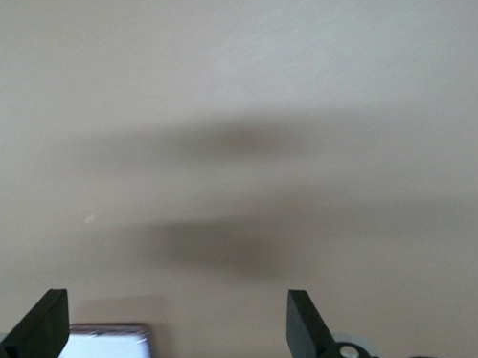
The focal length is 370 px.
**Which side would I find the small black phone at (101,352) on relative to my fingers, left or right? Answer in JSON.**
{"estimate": "left"}

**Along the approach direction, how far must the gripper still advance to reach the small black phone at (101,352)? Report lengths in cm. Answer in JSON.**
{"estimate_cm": 12.0}

